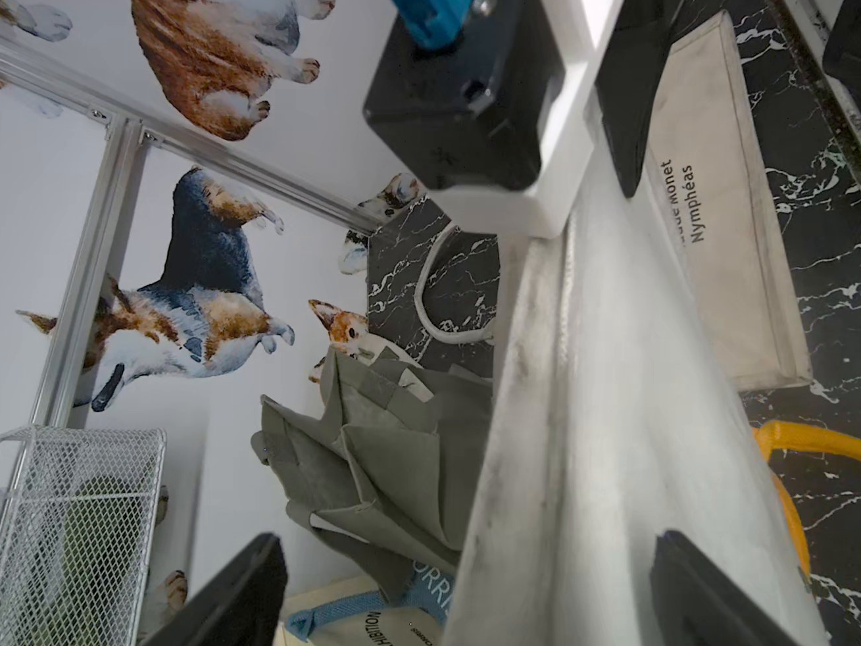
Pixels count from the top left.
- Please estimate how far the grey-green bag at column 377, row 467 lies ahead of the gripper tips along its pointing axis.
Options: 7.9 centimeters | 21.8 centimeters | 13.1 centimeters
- 21.8 centimeters
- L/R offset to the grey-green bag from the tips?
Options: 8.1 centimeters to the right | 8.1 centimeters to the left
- 8.1 centimeters to the left
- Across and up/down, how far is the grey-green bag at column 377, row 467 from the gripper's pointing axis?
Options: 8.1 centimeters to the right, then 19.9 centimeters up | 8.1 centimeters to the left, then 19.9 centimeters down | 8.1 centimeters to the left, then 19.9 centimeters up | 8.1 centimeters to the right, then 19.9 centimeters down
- 8.1 centimeters to the left, then 19.9 centimeters down
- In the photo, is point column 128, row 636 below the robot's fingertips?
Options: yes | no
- yes
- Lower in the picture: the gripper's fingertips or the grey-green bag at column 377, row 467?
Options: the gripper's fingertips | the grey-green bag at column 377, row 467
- the gripper's fingertips
